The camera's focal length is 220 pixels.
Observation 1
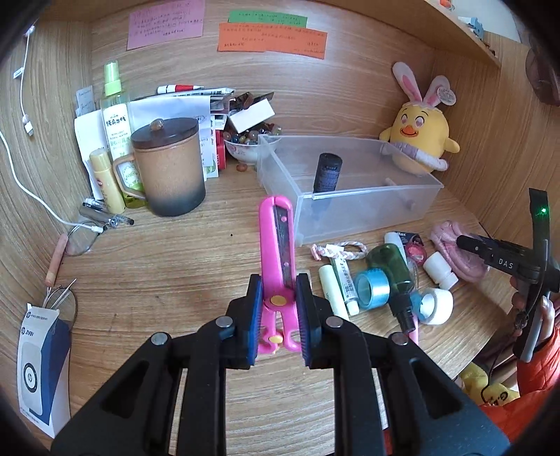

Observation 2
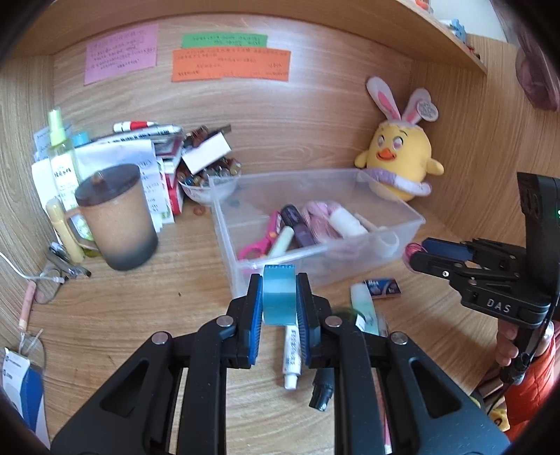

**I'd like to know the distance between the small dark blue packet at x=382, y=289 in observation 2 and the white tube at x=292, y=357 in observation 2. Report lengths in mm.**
142

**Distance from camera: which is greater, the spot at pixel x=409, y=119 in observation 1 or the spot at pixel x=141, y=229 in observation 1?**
spot at pixel x=409, y=119 in observation 1

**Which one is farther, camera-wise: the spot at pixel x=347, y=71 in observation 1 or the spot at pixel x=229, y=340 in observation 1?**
spot at pixel x=347, y=71 in observation 1

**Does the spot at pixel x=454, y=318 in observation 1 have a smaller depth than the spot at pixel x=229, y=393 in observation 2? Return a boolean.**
False

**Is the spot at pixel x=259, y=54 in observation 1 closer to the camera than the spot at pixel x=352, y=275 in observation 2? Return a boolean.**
False

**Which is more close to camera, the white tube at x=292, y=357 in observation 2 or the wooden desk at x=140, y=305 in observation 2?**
white tube

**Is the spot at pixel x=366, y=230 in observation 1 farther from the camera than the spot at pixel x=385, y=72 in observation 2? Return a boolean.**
False

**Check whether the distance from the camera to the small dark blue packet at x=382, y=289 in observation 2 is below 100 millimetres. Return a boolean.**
False

